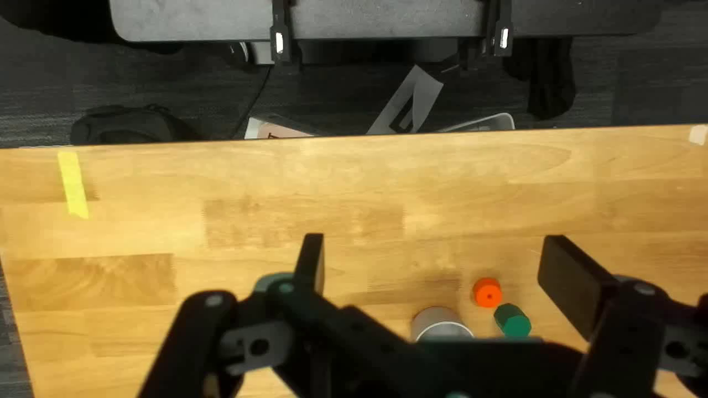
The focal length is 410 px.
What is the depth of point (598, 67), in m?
1.343
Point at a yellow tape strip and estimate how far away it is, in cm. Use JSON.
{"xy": [73, 184], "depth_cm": 52.7}
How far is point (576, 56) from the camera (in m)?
1.333
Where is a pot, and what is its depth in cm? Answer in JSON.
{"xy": [428, 320], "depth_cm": 54.2}
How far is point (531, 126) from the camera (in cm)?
136.9
